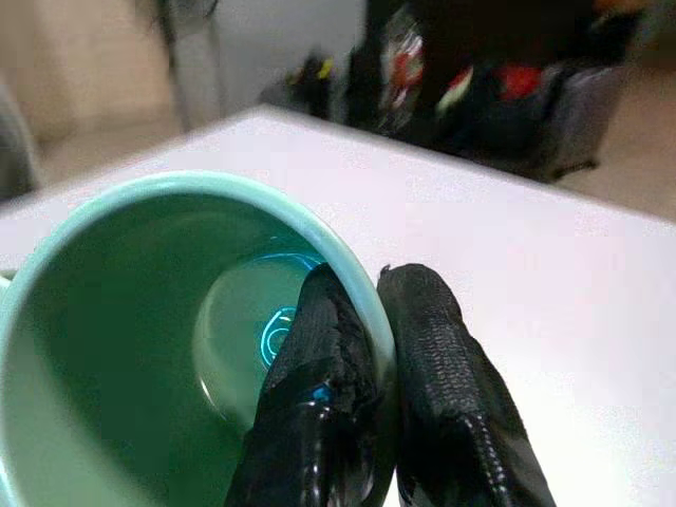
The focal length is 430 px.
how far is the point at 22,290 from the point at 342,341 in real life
6.2 centimetres
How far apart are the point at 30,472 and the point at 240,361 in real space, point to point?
5.8 centimetres
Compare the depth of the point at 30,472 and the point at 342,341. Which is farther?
The point at 30,472
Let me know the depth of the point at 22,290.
8.0 centimetres
